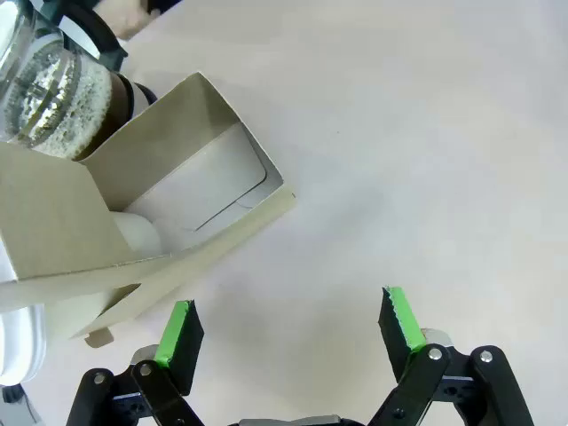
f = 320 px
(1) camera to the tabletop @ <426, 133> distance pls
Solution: 0.234 m.
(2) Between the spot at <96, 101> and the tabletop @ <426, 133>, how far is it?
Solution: 0.245 m.
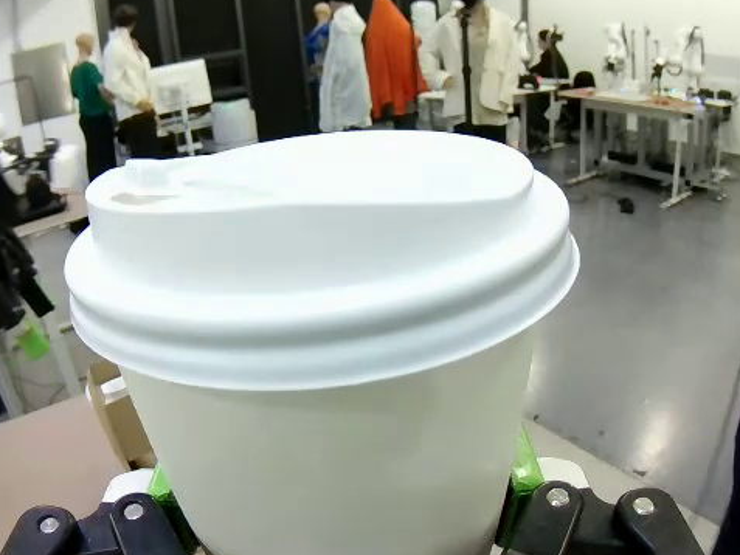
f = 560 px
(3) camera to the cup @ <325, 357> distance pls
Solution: 0.064 m.
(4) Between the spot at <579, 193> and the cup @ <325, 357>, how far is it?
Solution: 4.861 m.
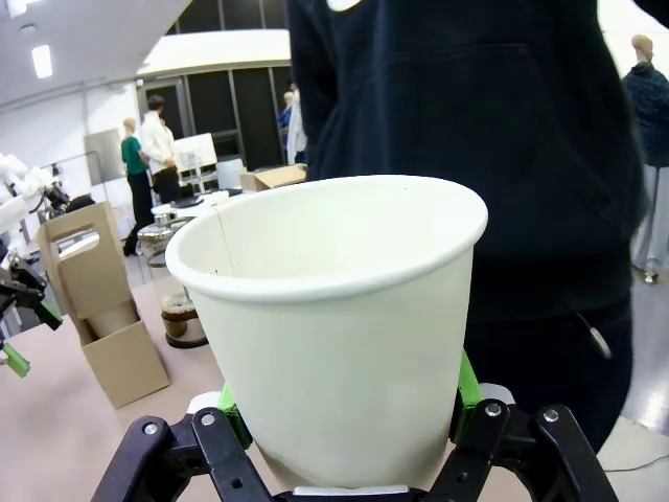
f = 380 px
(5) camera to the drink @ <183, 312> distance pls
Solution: 0.488 m.
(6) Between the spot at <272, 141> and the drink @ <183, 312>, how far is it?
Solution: 6.729 m.
